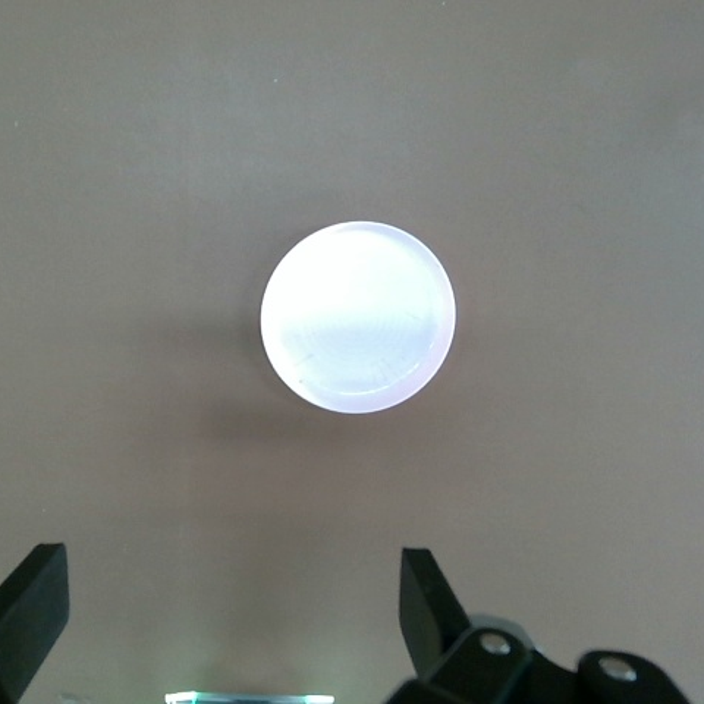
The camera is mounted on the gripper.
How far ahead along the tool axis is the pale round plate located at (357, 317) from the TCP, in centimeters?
40

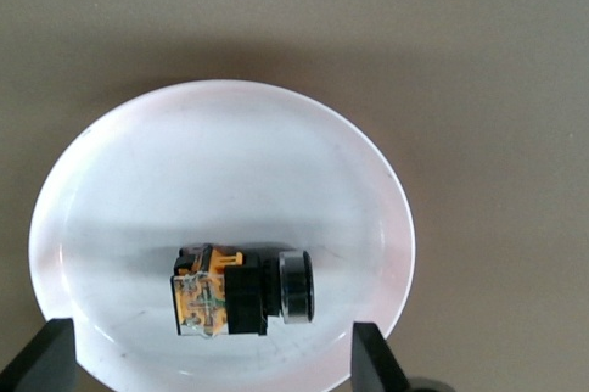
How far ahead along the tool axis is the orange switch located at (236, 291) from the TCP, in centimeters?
5

